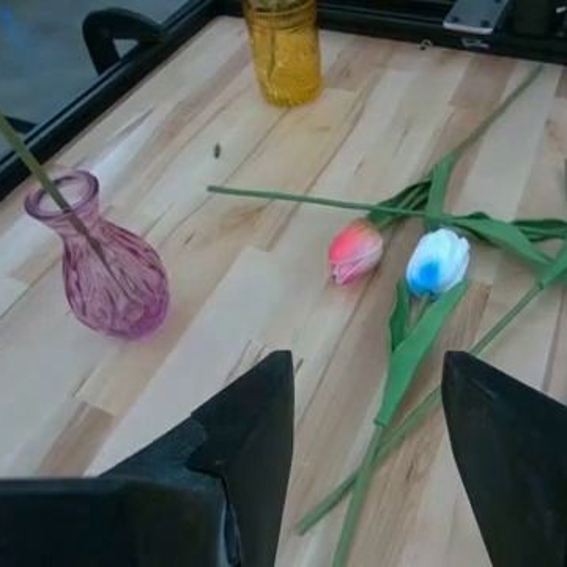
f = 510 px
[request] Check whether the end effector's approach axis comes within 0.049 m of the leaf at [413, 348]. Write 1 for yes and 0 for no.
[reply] 0
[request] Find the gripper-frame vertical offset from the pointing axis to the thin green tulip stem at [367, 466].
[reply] 0.129 m down.
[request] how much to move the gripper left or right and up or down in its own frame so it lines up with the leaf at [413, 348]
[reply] 0.043 m to the right / 0.079 m down.
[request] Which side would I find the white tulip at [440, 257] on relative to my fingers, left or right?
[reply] Right.
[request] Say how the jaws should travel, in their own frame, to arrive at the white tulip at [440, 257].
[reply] 0.063 m to the right / 0.035 m down / 0.211 m forward.
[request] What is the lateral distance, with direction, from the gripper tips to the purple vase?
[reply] 0.131 m to the left.
